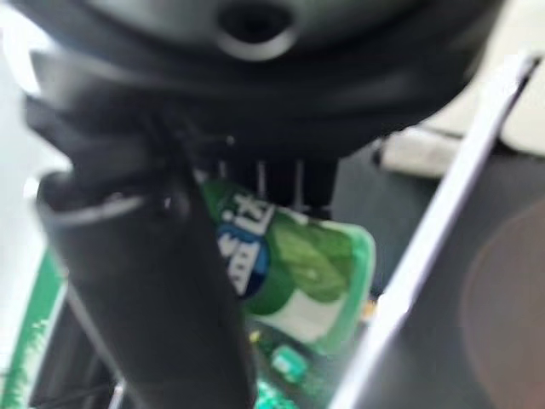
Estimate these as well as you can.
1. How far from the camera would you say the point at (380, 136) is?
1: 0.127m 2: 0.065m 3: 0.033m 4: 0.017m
2
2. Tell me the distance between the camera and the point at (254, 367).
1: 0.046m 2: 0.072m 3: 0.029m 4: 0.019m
2
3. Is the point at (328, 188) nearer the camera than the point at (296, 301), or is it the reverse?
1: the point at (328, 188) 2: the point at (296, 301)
2
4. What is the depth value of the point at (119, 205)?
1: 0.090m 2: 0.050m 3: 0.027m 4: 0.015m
2
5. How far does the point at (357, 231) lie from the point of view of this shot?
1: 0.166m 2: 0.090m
2
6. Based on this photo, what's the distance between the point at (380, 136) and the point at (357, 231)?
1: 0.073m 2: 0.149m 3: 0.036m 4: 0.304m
3
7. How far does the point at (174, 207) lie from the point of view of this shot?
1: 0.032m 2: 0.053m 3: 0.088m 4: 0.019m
2
